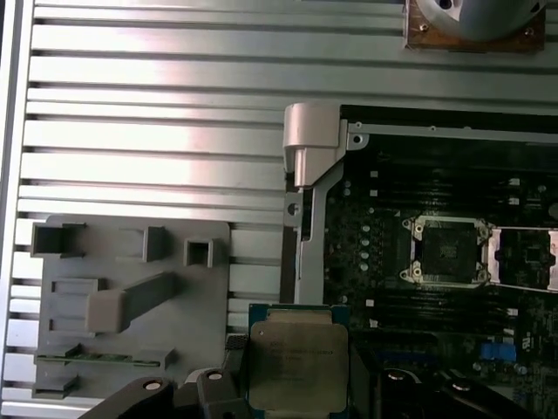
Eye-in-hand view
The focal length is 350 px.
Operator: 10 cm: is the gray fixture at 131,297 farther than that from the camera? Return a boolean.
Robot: True
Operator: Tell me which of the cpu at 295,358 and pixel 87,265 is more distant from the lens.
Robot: Pixel 87,265
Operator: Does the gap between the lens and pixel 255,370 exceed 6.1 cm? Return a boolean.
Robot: True
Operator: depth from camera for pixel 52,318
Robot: About 39.1 cm
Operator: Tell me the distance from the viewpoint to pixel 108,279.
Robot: About 39.8 cm
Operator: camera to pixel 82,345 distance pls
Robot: About 39.5 cm
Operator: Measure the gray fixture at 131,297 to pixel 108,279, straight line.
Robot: About 14.2 cm
